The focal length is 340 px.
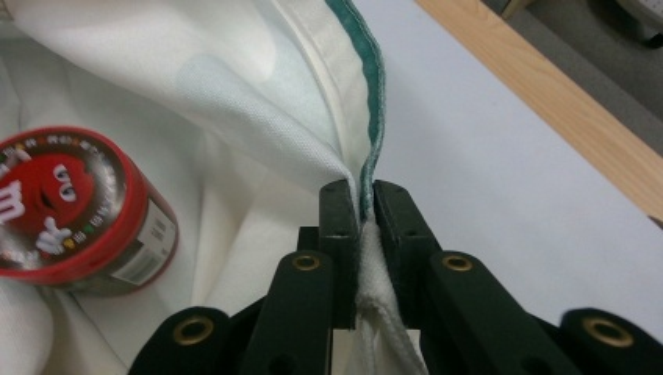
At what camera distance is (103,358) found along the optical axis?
173 mm

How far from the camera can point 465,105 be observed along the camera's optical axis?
0.908 ft

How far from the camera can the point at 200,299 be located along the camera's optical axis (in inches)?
7.41

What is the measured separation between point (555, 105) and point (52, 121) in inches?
16.00

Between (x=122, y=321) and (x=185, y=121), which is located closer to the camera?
(x=122, y=321)

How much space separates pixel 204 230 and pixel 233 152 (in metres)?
0.055

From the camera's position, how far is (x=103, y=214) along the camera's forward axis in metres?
0.132

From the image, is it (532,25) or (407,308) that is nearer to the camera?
(407,308)

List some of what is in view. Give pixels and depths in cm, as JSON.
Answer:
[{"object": "jar", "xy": [74, 211], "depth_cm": 12.9}]

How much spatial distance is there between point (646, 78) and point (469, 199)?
4.846ft

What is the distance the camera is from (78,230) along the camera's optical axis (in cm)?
12.7

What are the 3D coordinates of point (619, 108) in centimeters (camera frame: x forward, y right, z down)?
(114.1, 98.3, -27.1)

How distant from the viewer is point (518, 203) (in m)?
0.248

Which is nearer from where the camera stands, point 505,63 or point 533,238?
point 533,238

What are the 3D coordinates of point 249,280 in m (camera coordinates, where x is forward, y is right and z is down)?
(0.186, -0.044, 0.050)

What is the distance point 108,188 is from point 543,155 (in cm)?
29.2

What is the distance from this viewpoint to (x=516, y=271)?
227 mm

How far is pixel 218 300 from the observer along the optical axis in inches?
7.16
